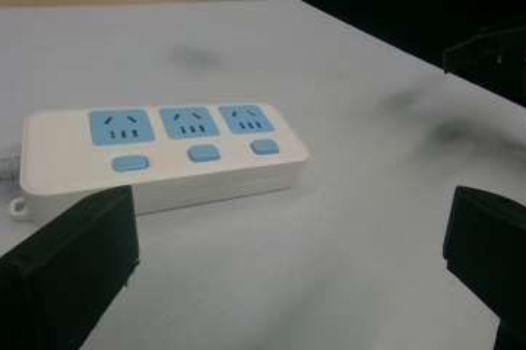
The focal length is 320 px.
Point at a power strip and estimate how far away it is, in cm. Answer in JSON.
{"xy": [196, 155], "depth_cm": 18.6}
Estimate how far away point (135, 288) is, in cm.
15.4
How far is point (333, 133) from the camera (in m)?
0.301
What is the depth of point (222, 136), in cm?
21.0
